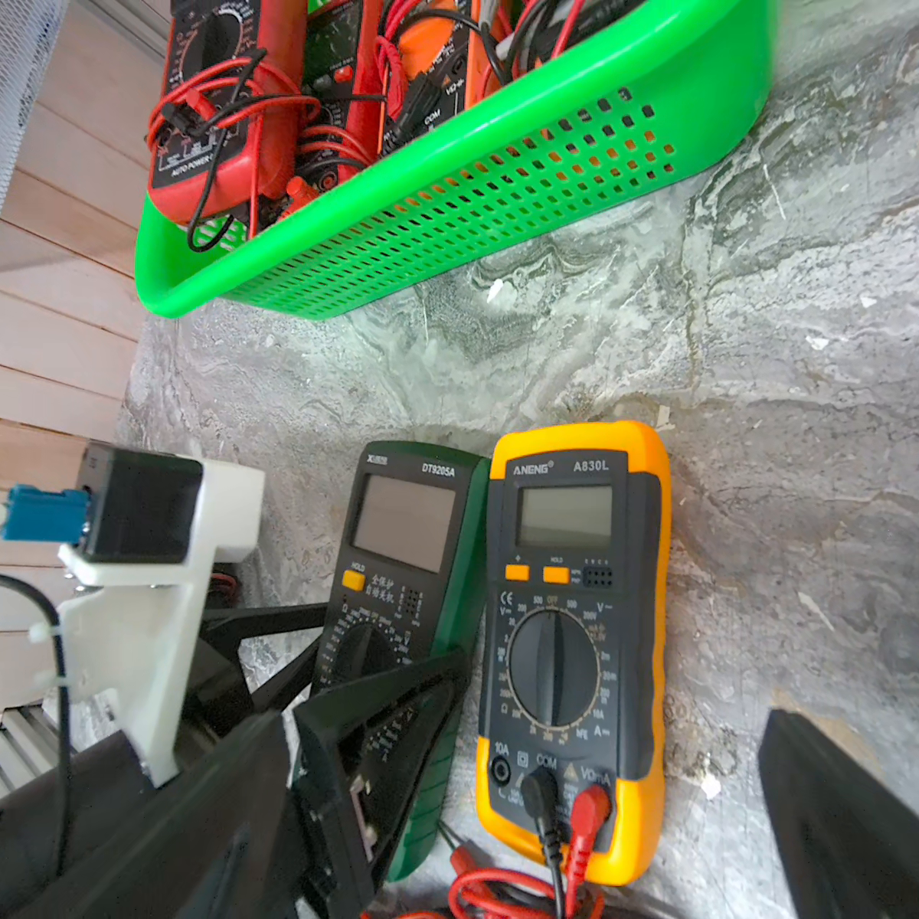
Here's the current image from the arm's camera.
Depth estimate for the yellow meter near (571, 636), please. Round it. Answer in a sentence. Along the camera's viewing axis, the yellow meter near (571, 636) is 18 cm out.
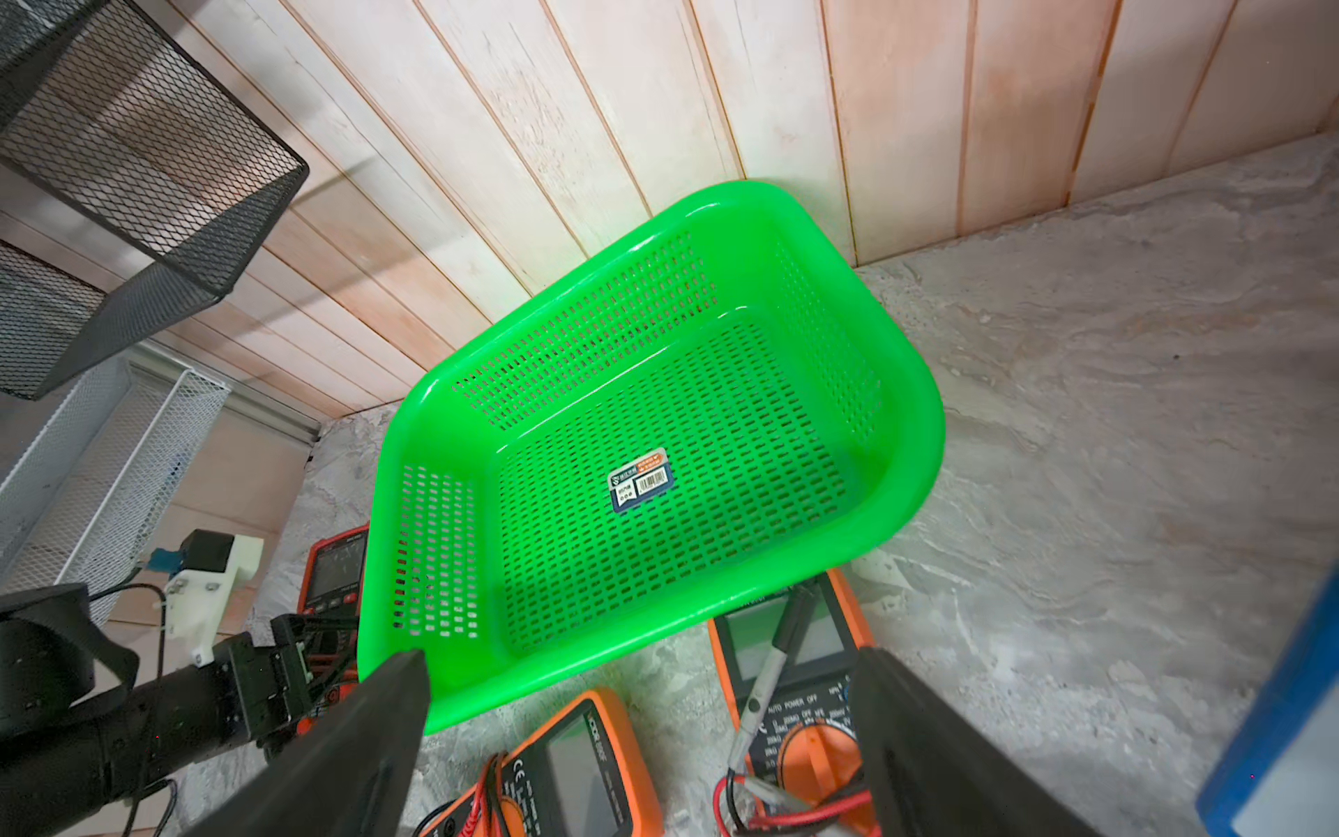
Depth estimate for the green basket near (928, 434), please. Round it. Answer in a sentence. Along the camera's viewing axis, the green basket near (928, 434) is 21 cm out.
